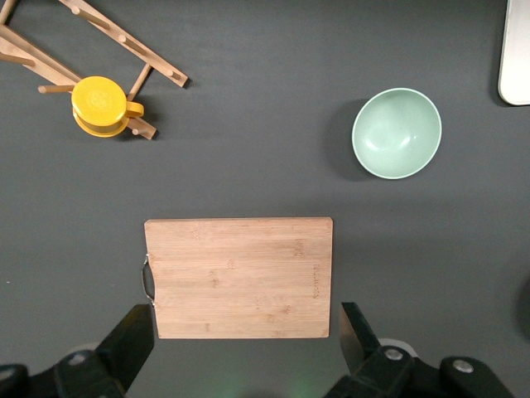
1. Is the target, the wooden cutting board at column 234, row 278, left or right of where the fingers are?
left
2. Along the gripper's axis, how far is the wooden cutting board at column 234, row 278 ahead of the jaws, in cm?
41.3
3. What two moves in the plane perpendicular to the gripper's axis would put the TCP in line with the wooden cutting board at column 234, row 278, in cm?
left 5.0, then down 11.2
